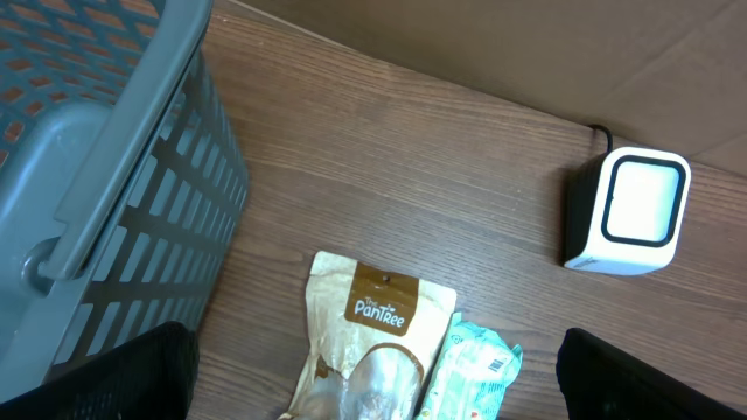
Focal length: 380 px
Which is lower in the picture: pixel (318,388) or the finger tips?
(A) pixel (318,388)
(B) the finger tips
(A) pixel (318,388)
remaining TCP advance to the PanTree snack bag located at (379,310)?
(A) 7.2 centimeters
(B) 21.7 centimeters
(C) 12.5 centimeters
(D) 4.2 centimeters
(B) 21.7 centimeters
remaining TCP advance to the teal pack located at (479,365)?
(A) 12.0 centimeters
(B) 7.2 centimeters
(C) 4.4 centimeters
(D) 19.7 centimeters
(D) 19.7 centimeters
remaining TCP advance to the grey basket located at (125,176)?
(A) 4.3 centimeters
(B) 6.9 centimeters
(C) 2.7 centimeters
(B) 6.9 centimeters
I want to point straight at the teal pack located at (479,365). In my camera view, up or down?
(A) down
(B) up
(A) down
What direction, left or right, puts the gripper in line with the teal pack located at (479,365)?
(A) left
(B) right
(B) right
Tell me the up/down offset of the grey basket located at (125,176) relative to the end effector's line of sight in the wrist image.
1.9 centimeters up
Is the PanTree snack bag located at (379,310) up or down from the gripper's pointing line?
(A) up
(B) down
(B) down
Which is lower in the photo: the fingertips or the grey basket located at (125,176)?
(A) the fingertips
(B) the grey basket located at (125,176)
(A) the fingertips
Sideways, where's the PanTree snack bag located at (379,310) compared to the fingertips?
0.5 centimeters to the right
